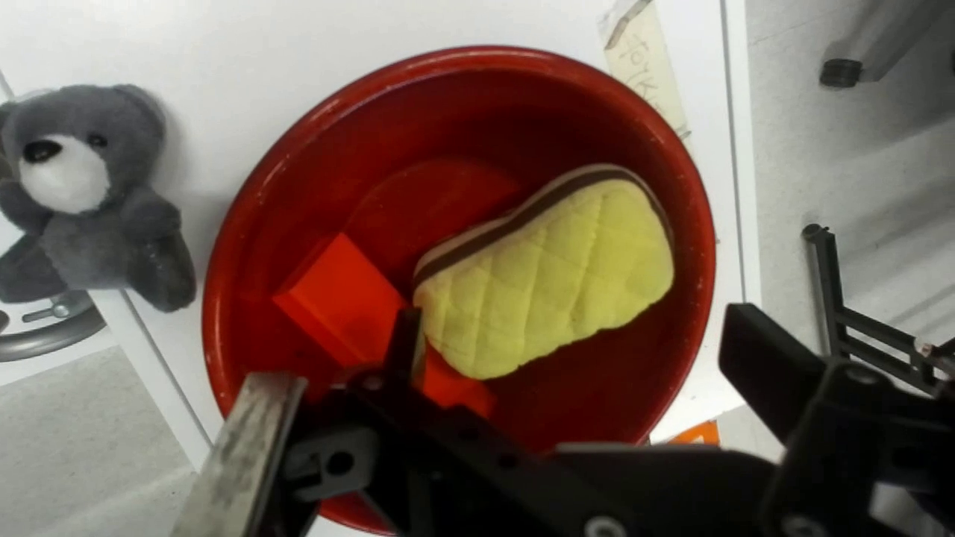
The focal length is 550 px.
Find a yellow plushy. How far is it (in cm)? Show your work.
Position in the image: (548, 277)
Edge pixels: (508, 213), (564, 345)
Apparent size = √((564 - 508)² + (345 - 213)²) = 143 px
True size ≈ 4.7 cm
Depth = focal length × true size / apparent size = 550 × 4.7 / 143 = 18.1 cm
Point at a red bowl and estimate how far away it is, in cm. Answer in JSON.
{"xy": [448, 186], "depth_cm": 20.5}
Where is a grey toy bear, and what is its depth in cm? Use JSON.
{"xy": [96, 194], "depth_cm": 14.1}
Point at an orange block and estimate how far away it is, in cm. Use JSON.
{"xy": [347, 297], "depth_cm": 17.6}
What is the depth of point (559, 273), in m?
0.17
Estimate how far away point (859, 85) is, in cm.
124.0
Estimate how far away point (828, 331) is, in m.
1.40
